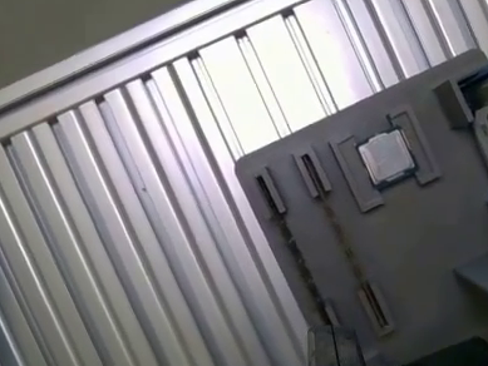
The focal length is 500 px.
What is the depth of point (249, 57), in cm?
37.7
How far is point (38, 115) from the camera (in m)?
0.377
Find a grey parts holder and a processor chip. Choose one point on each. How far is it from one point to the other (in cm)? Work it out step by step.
Grey parts holder: pixel (369, 252), depth ≈ 37.0 cm
Processor chip: pixel (387, 156), depth ≈ 35.7 cm
Offset in the image plane ≈ 7.2 cm
Depth offset = 37.0 − 35.7 = 1.3 cm
Total distance = √(offset in the image plane² + depth offset²) = √(7.2² + 1.3²) = 7.3 cm
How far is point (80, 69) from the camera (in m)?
0.374
